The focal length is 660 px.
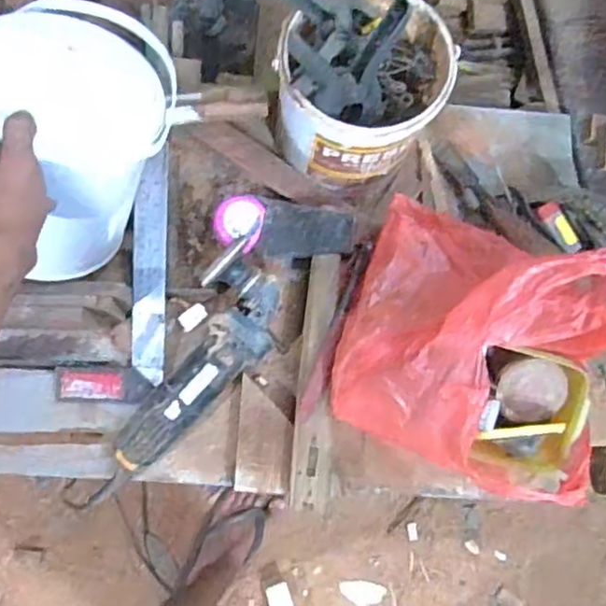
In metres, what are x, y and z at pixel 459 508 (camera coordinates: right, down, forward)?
(0.312, 0.409, 1.325)

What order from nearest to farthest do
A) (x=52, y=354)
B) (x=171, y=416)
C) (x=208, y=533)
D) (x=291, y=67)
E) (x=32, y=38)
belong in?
(x=32, y=38) < (x=291, y=67) < (x=171, y=416) < (x=52, y=354) < (x=208, y=533)

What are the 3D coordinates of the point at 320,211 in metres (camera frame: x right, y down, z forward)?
(0.021, -0.109, 0.781)

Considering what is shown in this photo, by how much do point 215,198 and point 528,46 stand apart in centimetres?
54.5

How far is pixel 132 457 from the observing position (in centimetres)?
72.0

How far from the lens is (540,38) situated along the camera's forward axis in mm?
966

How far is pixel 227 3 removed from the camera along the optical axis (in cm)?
116.1

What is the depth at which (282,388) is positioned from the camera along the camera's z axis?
0.793 metres

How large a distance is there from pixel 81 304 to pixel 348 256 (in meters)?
0.309

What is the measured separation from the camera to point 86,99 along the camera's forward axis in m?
0.610

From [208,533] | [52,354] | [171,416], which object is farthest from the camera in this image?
[208,533]

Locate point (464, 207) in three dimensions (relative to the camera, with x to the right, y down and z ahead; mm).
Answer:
(209, -123, 849)

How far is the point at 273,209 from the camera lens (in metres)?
0.797

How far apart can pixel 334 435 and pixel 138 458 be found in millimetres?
218

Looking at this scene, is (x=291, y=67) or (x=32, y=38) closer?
(x=32, y=38)

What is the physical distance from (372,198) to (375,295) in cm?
19.8

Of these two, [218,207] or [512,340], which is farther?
[218,207]

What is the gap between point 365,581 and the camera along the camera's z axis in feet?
4.323

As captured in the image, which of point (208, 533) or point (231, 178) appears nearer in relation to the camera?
point (231, 178)

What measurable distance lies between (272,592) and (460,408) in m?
0.796

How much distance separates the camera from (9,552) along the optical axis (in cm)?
121.8

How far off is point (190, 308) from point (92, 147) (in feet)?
0.786

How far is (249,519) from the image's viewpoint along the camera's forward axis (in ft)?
4.036
